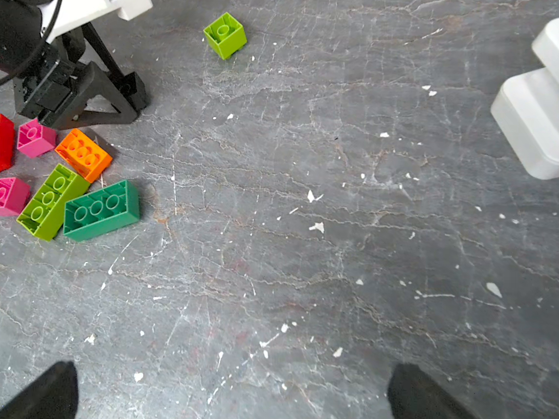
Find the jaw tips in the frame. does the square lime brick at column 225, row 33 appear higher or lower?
higher

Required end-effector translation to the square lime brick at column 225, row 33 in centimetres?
left 1.9 centimetres, then up 7.5 centimetres, then forward 30.6 centimetres

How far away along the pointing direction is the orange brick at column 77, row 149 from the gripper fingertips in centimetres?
25.9 centimetres

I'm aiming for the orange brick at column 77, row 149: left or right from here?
left

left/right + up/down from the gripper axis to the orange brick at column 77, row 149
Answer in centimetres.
left 17.3 centimetres, then down 2.8 centimetres

